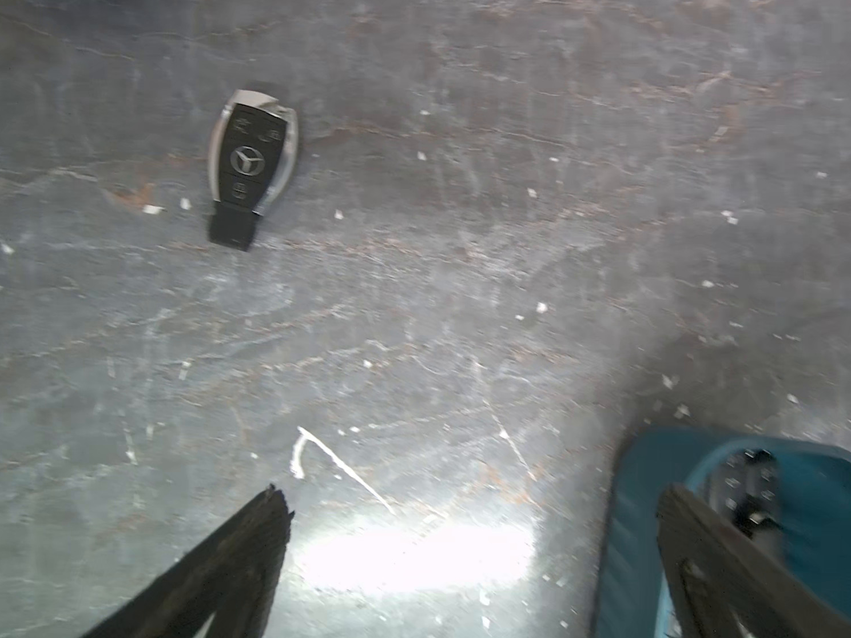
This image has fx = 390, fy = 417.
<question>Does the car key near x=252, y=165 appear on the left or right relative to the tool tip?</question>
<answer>Left</answer>
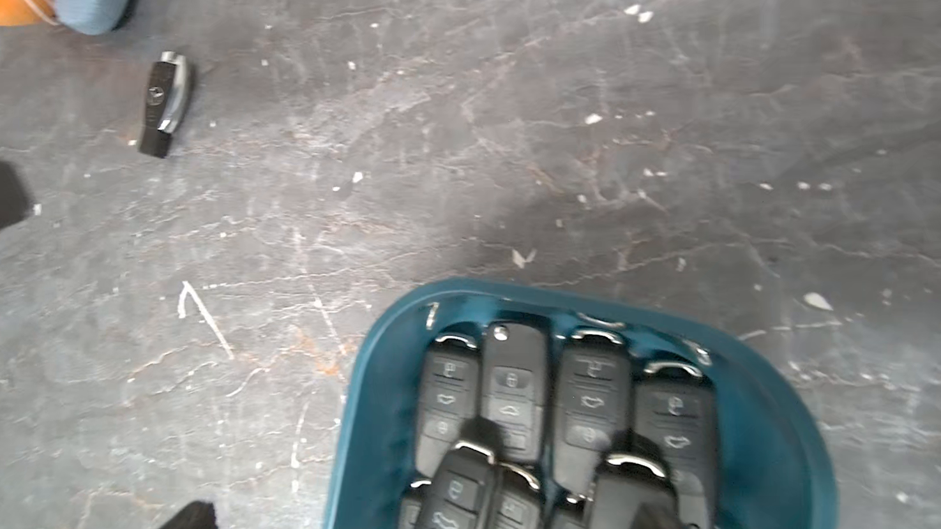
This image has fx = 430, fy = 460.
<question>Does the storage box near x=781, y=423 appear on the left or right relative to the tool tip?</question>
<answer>Right</answer>
